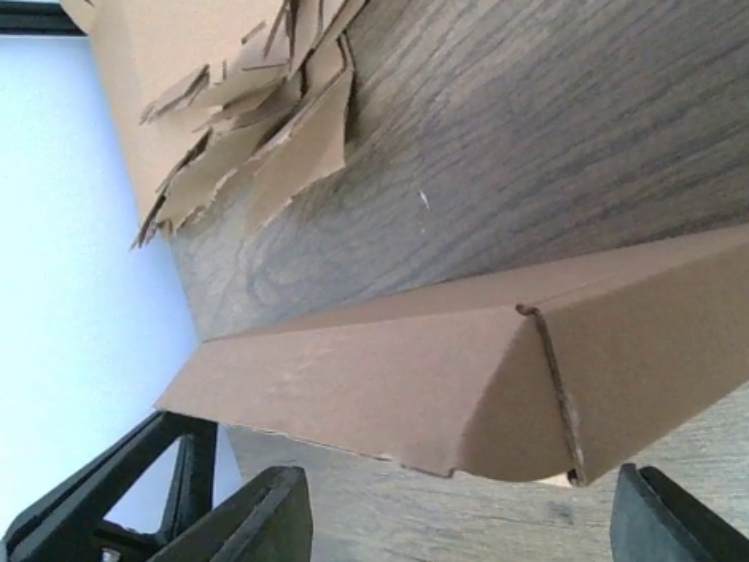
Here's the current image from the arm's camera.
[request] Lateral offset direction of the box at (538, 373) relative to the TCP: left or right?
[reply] right
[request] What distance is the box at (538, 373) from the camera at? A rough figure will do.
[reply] 0.10 meters
